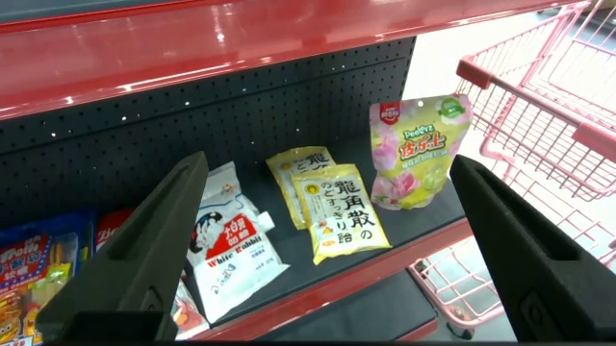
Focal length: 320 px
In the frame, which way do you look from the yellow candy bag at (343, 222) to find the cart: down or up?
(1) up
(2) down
1

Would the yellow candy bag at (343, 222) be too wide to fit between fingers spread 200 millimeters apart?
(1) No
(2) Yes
1

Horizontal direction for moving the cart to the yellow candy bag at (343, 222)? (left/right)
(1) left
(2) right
1

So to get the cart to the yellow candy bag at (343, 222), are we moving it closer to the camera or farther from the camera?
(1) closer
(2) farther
1

